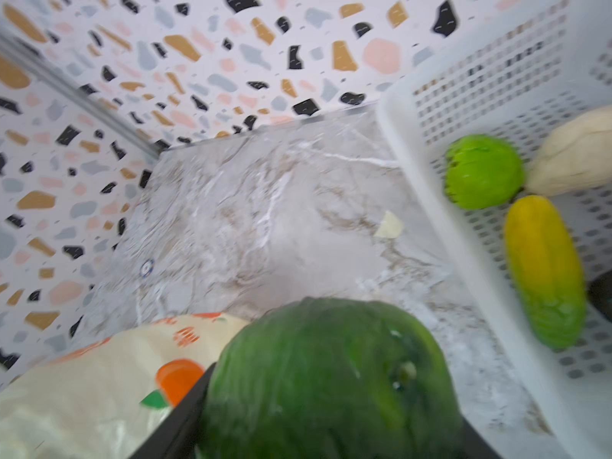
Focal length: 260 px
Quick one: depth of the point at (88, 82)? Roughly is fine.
24 in

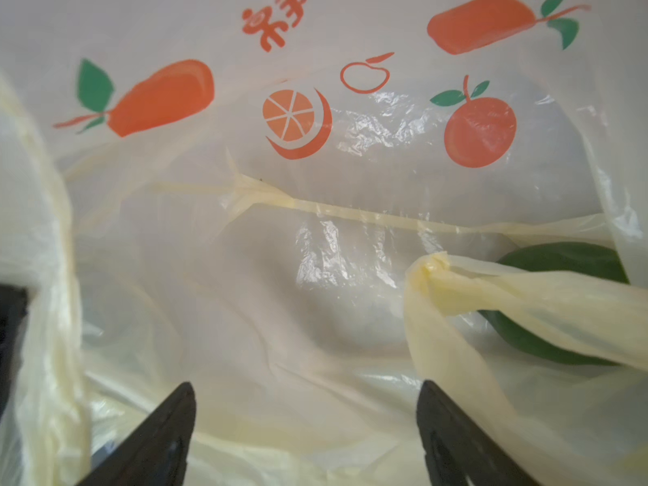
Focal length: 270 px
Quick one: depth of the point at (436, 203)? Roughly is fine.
9 in

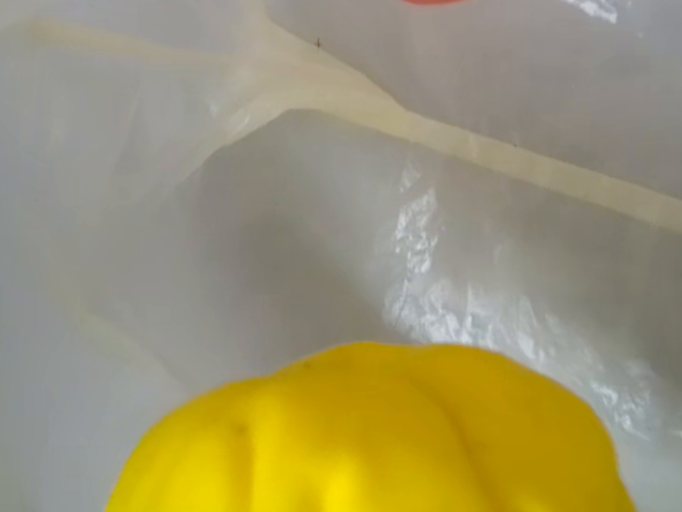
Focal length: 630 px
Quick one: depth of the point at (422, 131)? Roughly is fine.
8 in

